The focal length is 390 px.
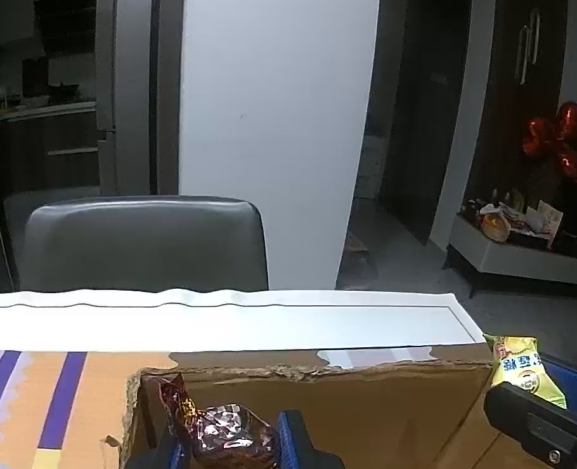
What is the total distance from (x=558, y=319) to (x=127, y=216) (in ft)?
8.759

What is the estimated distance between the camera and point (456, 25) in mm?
2282

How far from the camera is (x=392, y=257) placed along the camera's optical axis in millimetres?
2470

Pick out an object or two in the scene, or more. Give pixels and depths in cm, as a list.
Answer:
- brown cardboard box [372, 417]: 21.8 cm
- shiny maroon foil wrapper [233, 436]: 9.7 cm
- yellow-green packet [524, 373]: 12.9 cm
- open cardboard box [461, 430]: 24.2 cm

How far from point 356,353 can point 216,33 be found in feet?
3.235

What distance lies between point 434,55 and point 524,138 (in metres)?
0.955

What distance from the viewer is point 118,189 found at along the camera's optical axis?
1.379 metres

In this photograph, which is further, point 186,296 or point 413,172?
point 413,172

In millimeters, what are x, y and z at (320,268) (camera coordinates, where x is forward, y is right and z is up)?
(1444, 119, -125)

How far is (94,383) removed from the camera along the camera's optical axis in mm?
340

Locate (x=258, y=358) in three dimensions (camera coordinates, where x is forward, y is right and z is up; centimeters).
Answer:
(41.5, -3.2, -13.7)

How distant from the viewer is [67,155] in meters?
2.771

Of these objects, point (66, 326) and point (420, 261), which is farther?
point (420, 261)

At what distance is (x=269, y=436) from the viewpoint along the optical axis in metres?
0.102

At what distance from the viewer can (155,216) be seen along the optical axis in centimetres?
53.8

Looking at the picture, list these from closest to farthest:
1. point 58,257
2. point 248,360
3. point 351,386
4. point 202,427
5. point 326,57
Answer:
point 202,427
point 351,386
point 248,360
point 58,257
point 326,57

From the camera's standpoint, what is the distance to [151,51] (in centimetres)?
107.8

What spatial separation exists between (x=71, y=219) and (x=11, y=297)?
0.143 meters
